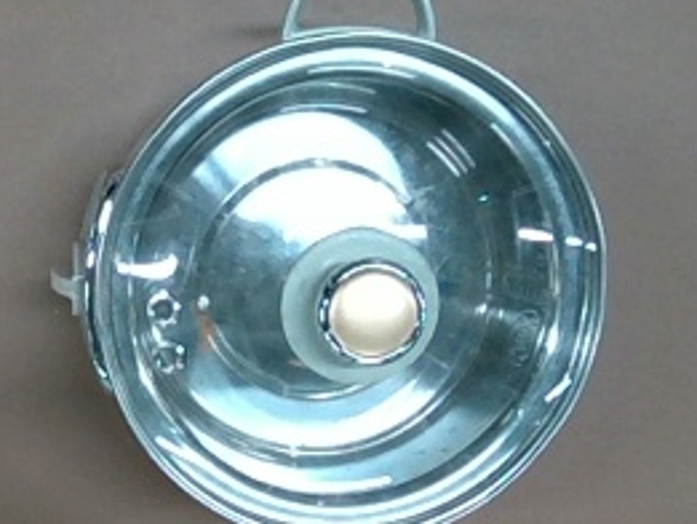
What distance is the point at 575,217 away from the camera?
0.527 m

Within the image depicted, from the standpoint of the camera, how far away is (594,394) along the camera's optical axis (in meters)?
0.662

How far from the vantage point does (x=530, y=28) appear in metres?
0.638

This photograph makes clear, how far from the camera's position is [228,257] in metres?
0.574

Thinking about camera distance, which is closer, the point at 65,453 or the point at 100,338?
the point at 100,338

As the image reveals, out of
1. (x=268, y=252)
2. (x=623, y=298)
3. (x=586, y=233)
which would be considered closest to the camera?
(x=586, y=233)

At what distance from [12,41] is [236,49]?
0.128 meters

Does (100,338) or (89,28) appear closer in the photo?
(100,338)

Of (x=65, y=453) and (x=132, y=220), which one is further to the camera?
(x=65, y=453)

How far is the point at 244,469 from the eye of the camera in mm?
517

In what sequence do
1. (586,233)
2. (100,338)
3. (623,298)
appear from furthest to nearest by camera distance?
(623,298) → (586,233) → (100,338)

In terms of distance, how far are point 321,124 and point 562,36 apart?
0.552 feet

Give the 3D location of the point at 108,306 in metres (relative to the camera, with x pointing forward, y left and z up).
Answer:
(0.491, 0.116, -0.021)

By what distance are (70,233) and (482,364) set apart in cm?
24.4

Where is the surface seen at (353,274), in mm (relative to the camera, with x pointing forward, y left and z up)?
(452, -1, -6)

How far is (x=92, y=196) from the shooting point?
0.593 meters

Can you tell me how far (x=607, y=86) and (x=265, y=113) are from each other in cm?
22.3

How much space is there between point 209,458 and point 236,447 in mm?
17

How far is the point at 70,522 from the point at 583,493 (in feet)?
1.047

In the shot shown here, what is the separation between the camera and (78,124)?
1.944ft

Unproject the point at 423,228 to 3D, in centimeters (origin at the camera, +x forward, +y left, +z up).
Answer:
(59.8, -4.0, 1.7)

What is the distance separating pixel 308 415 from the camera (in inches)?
21.69

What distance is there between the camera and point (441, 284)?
0.598 metres
